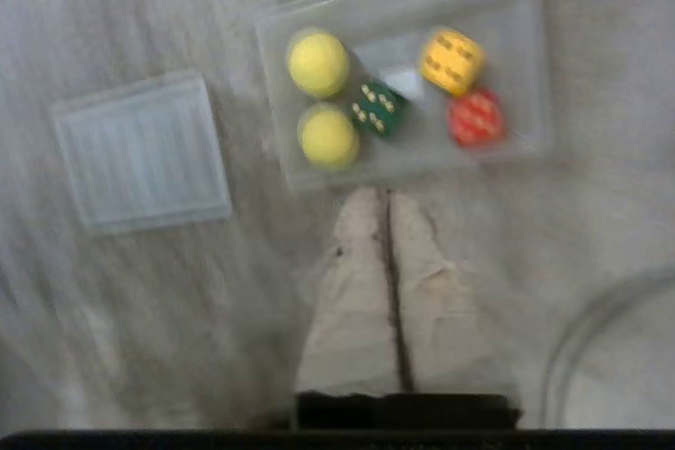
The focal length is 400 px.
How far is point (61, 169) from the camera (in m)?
0.625
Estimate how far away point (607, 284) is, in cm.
42.6
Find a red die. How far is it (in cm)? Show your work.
Position in the image: (475, 113)
Edges: (469, 93), (482, 144)
Apparent size = √((482 - 469)² + (144 - 93)²) = 53 px
Actual size ≈ 4.9 cm
Depth = focal length × actual size / apparent size = 400 × 4.9 / 53 = 37.0 cm
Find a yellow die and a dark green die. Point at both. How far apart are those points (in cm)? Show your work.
Yellow die: at (454, 58), depth ≈ 37.9 cm
Dark green die: at (379, 107), depth ≈ 41.0 cm
Difference in the image plane ≈ 7.9 cm
Depth difference = 41.0 - 37.9 = 3.1 cm
Straight-line distance = √(difference in the image plane² + depth difference²) = √(7.9² + 3.1²) = 8.5 cm
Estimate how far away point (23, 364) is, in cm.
74.6
